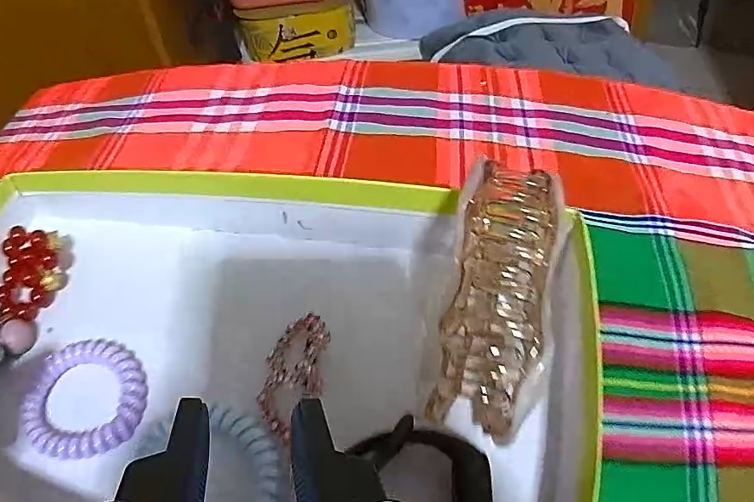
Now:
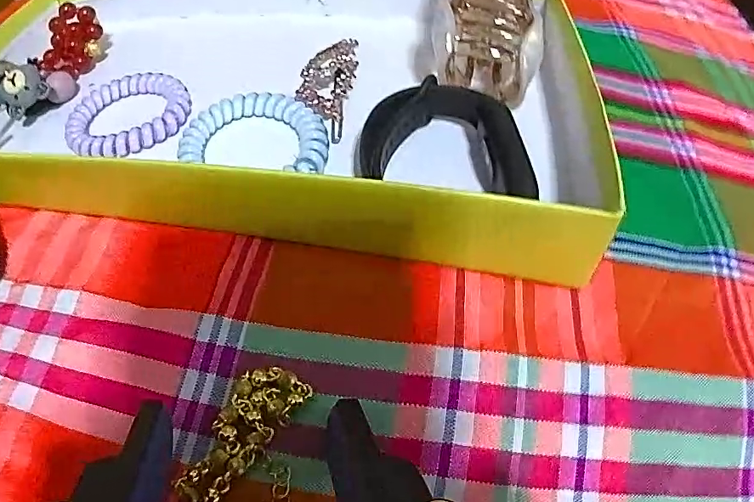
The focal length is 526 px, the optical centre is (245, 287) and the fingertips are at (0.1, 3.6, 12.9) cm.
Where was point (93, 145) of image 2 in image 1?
[46, 443]
